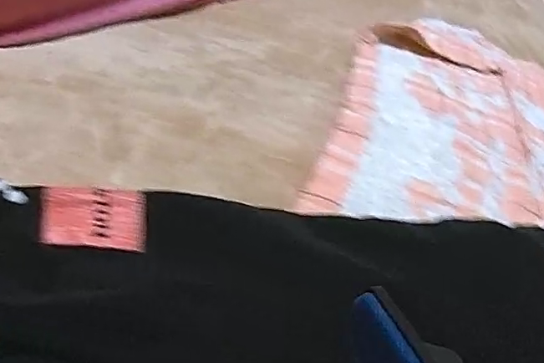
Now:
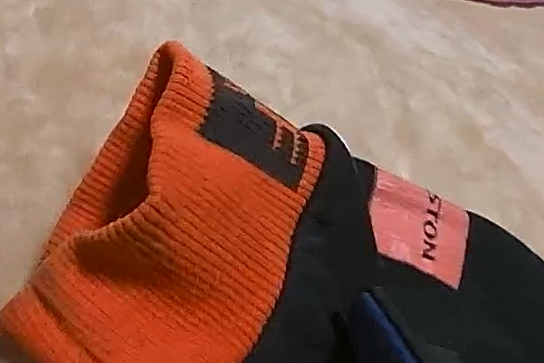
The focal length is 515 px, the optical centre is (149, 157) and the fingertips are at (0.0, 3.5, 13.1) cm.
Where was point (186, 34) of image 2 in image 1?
out of view
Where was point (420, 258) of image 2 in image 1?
[94, 237]
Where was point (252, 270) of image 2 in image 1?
out of view
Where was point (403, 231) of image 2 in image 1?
[75, 223]
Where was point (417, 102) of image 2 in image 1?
[130, 119]
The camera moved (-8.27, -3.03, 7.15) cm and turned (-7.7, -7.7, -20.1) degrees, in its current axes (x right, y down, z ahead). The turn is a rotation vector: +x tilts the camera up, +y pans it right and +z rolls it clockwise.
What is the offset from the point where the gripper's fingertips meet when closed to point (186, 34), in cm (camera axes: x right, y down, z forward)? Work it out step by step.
Same point in image 1: out of view, so can't triangulate
Depth ≈ 20.1 cm
Right of the camera = (x - centre x) × depth / focal length = (186 - 149) × 20.1 / 515 = 1.4 cm
Down from the camera = (y - centre y) × depth / focal length = (34 - 157) × 20.1 / 515 = -4.8 cm
From the fingertips = (right, down, depth) - fingertips = (1.4, -4.8, 20.1) - (0.0, 3.5, 13.1) = (1.4, -8.3, 7.0) cm
Between the fingers? no
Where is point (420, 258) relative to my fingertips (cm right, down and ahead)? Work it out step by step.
Same point in image 1: (94, 237)
Lens distortion: too large to triangulate
Depth ≈ 13.9 cm
Right of the camera ≈ 8.3 cm
Down from the camera ≈ 3.1 cm
From the fingertips = (right, down, depth) - fingertips = (8.3, 3.1, 13.9) - (0.0, 3.5, 13.1) = (8.3, -0.4, 0.8) cm
Between the fingers? no
